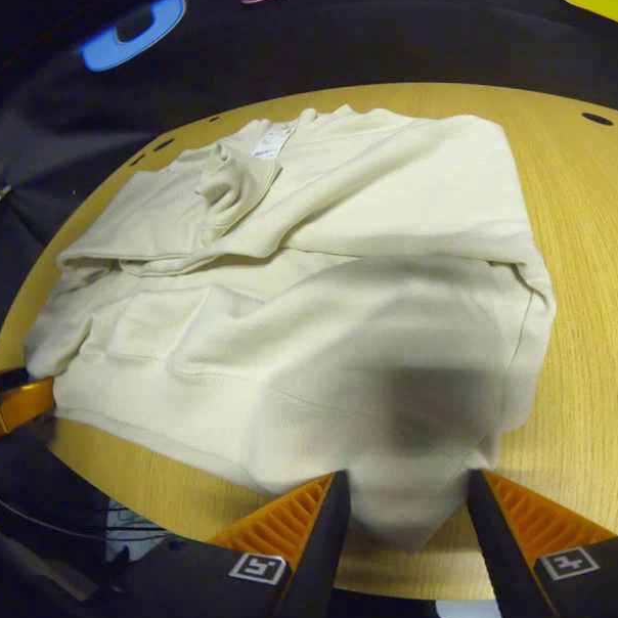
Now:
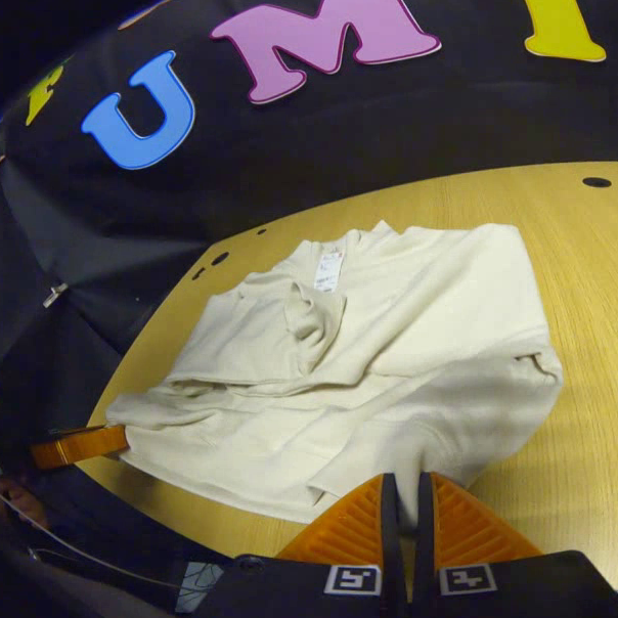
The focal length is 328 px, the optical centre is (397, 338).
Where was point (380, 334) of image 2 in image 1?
[308, 199]
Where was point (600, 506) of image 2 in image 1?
[577, 472]
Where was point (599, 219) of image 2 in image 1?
[596, 148]
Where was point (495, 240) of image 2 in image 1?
[474, 131]
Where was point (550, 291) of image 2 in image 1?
[533, 192]
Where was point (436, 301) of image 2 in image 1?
[389, 178]
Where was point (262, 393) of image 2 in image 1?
[157, 271]
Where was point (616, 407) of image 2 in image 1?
[607, 338]
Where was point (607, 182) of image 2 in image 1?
[609, 122]
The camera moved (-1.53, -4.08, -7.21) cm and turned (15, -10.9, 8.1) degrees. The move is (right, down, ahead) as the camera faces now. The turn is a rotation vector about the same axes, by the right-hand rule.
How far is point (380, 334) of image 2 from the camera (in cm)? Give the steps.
In image 1: (308, 199)
Lens distortion: too large to triangulate
Estimated depth ≈ 32.3 cm
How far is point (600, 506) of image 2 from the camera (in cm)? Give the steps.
In image 1: (577, 472)
Lens distortion: too large to triangulate
Estimated depth ≈ 16.1 cm
